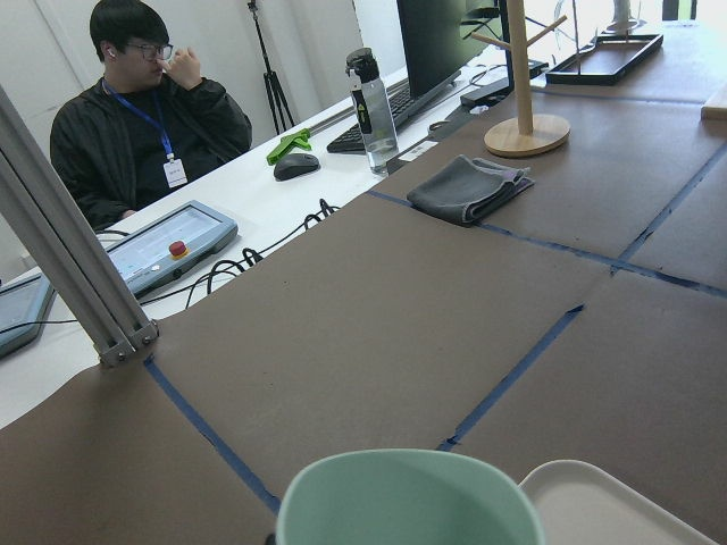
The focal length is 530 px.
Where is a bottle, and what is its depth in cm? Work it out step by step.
Location: (369, 97)
Endpoints: (357, 115), (389, 108)
Apparent size = √((389 - 357)² + (115 - 108)²) = 33 px
Physical size ≈ 6.5 cm
Distance from the camera = focal length × physical size / apparent size = 530 × 6.5 / 33 = 104.4 cm
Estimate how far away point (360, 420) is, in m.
0.462
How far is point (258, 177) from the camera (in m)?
1.265
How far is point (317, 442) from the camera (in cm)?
45.6
